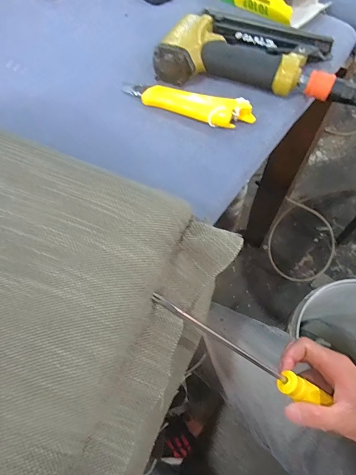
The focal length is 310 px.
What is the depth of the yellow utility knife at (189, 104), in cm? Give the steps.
Edge pixels: (124, 92), (252, 113)
Real span across the view ≈ 15.7 cm
Span in the image = √((252 − 124)² + (113 − 92)²) = 130 px
Distance from the camera = focal length × real span / span in the image = 310 × 15.7 / 130 = 37.4 cm
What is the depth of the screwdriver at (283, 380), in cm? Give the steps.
Edge pixels: (152, 301), (330, 405)
Real span across the view ≈ 20.0 cm
Span in the image = √((330 − 152)² + (405 − 301)²) = 206 px
Distance from the camera = focal length × real span / span in the image = 310 × 20.0 / 206 = 30.1 cm
